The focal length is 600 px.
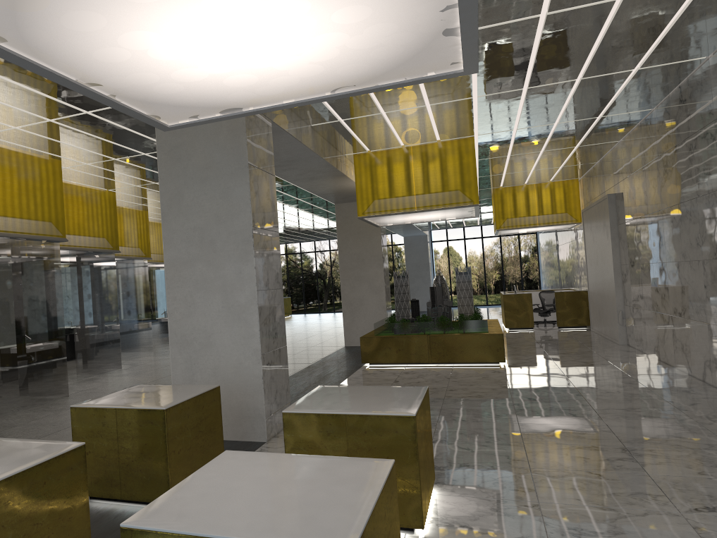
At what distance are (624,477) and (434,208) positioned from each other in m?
9.90

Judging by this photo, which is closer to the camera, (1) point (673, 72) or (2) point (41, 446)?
(2) point (41, 446)

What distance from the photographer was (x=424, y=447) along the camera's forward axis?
640cm

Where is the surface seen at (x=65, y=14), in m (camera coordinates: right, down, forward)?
(-1.74, -1.56, 3.38)

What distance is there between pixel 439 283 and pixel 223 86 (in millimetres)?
16589

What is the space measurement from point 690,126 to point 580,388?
17.9 ft

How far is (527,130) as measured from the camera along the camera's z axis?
1656 centimetres

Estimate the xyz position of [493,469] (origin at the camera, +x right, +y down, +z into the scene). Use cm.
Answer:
(160, 246, 797)

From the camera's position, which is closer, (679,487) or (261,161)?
(679,487)

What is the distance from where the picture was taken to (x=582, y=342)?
70.7 feet

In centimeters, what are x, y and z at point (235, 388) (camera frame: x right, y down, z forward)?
(-192, 190, 936)

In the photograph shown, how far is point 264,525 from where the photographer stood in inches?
123

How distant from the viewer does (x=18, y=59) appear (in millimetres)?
3836

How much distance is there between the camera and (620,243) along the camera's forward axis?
20397 millimetres

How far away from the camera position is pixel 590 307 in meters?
25.3

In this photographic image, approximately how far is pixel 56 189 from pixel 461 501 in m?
11.6

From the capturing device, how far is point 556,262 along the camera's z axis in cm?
3662

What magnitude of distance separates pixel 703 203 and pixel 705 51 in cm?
279

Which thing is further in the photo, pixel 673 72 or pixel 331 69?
pixel 673 72

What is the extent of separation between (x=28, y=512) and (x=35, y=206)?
10.5 m

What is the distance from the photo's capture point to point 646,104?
1518 cm

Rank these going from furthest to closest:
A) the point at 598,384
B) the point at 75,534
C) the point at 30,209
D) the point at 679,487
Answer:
1. the point at 598,384
2. the point at 30,209
3. the point at 679,487
4. the point at 75,534

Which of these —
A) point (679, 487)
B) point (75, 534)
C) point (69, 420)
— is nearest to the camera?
point (75, 534)
